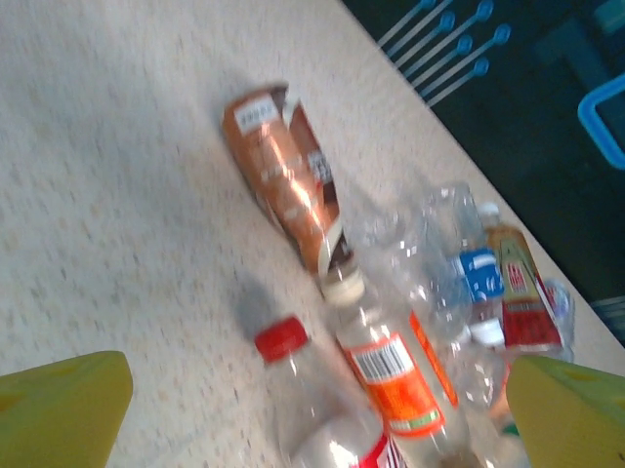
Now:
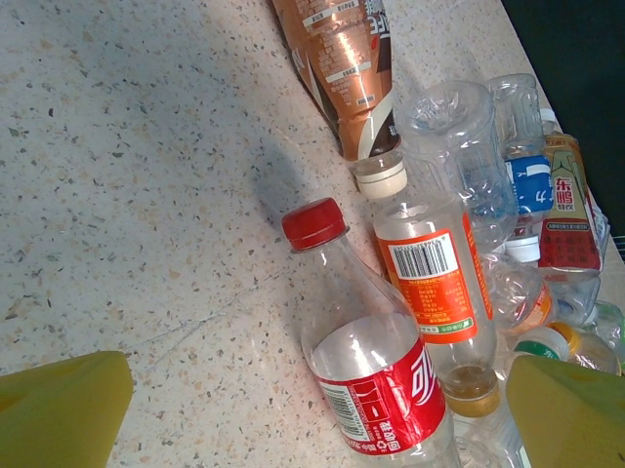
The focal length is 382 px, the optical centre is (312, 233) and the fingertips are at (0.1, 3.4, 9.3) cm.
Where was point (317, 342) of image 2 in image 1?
[295, 446]
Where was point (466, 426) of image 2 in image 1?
out of view
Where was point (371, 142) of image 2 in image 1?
[328, 259]
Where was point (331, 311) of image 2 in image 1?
[305, 415]
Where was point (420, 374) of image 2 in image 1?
[387, 466]
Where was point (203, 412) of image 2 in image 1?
out of view
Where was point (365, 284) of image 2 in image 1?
[332, 387]
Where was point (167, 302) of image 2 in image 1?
[156, 422]
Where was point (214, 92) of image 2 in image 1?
[193, 235]
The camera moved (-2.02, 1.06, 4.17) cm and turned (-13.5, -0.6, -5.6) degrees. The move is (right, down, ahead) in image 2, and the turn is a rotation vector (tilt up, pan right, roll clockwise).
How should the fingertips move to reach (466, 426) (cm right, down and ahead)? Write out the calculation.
Match in image 1: out of view, so can't triangulate
Depth by eye ≈ 26.9 cm
Right of the camera ≈ 11.0 cm
Down from the camera ≈ 13.8 cm
Offset = (right, down, depth) - fingertips = (11.0, 13.8, 26.9) - (0.1, 3.4, 9.3) = (10.9, 10.4, 17.6) cm
If I closed now, would that point be between the fingertips? no
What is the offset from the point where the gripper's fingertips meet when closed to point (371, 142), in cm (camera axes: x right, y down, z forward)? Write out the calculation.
Match in image 1: (328, 259)
Lens distortion: small
With the camera's turn undone = (328, 259) rotated by (13.5, 0.6, 5.6) degrees = (334, 170)
Parallax in x = 334 - 371 = -37 px
Pixels from centre = 334 - 312 = 22 px
Depth = (focal length × move right - pixels from centre × move ahead) / parallax = (382 × (-2.02) - 22 × 4.17) / (-37) = (-771.64 - 91.74) / (-37) = -863.38 / (-37) = 23.3 cm
Right of the camera = (x - centre x) × depth / focal length = (371 - 312) × 23.3 / 382 = 3.6 cm
Down from the camera = (y - centre y) × depth / focal length = (142 - 233) × 23.3 / 382 = -5.6 cm
Offset = (right, down, depth) - fingertips = (3.6, -5.6, 23.3) - (0.1, 3.4, 9.3) = (3.5, -9.0, 14.0) cm
If I closed now, would that point be between the fingertips? no
